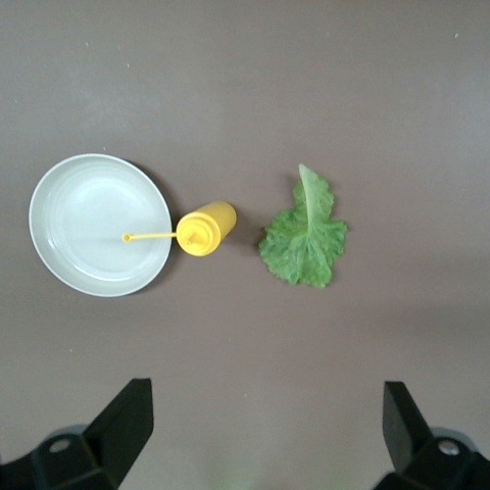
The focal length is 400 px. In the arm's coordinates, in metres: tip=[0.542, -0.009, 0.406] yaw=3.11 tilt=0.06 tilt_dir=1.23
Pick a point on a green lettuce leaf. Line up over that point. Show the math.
Green lettuce leaf: pixel (302, 244)
Going straight down, the gripper lands at: (292, 240)
Gap right in the picture: about 0.014 m
Gap up in the picture: about -0.006 m
Picture right, in the arm's axes = (cos(yaw), sin(yaw)) = (cos(3.11), sin(3.11)) = (-1.000, 0.032)
Picture up, in the arm's axes = (-sin(yaw), cos(yaw)) = (-0.032, -1.000)
Move = gap right * picture right + gap up * picture up = 0.014 * (-1.000, 0.032) + (-0.006) * (-0.032, -1.000) = (-0.014, 0.006) m
New position = tip + move = (0.542, -0.009) + (-0.014, 0.006) = (0.528, -0.003) m
Distance to move = sqrt((-0.014)^2 + 0.006^2) = 0.015 m
Lined up already (within 0.02 m)? 0.015 < 0.02, so yes
